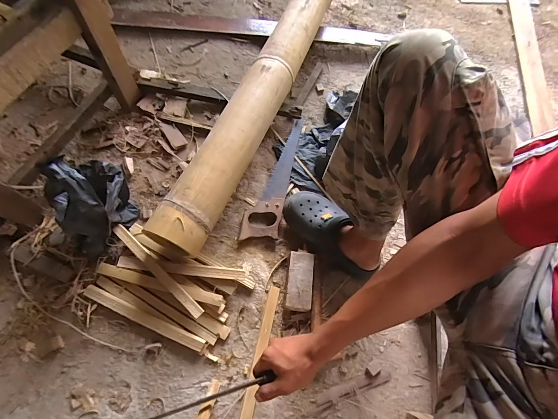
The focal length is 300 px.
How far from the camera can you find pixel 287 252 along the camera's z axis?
2.435ft

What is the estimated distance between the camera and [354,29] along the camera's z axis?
1.05 m

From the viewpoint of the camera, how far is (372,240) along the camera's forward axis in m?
0.63

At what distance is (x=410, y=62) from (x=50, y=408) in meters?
0.83

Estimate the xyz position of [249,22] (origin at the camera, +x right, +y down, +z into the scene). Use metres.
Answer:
(-0.099, -0.617, 0.983)

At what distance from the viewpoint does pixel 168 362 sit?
605mm

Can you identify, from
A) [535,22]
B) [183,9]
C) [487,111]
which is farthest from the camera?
[535,22]

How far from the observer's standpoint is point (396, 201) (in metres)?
0.51

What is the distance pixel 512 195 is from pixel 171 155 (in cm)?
72.2

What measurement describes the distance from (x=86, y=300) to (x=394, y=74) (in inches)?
27.62

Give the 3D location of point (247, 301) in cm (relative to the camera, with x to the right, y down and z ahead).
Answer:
(-7.1, 20.4, 66.0)

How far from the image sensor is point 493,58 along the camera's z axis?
1.12m

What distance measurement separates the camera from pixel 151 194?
736 millimetres

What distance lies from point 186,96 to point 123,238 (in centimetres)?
43.4

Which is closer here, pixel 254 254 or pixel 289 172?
pixel 254 254

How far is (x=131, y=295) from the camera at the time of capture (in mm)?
635

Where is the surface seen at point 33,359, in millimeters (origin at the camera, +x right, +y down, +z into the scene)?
(-488, 298, 590)

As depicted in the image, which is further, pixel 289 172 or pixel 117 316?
pixel 289 172

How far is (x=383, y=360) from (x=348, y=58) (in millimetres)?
941

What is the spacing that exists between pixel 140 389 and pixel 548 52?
69.19 inches

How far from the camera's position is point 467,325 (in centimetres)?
37.6

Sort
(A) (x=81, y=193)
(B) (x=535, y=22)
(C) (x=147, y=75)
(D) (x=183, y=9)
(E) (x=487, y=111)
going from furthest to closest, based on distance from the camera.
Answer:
(B) (x=535, y=22), (D) (x=183, y=9), (C) (x=147, y=75), (A) (x=81, y=193), (E) (x=487, y=111)
